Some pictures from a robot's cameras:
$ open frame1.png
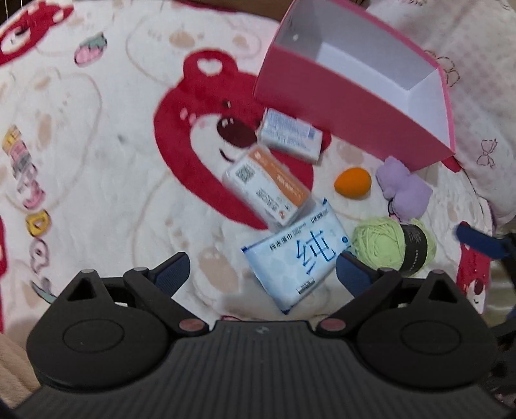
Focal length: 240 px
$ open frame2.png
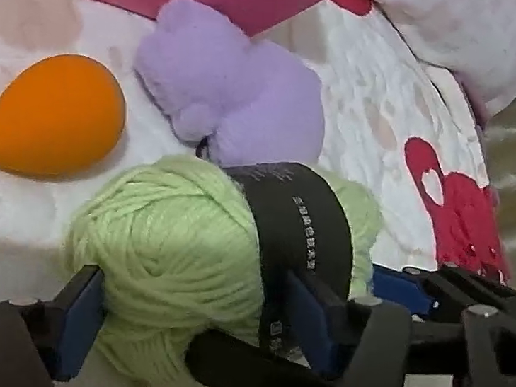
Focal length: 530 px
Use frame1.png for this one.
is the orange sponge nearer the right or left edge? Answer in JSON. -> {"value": "right"}
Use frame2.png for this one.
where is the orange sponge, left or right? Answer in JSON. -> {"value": "left"}
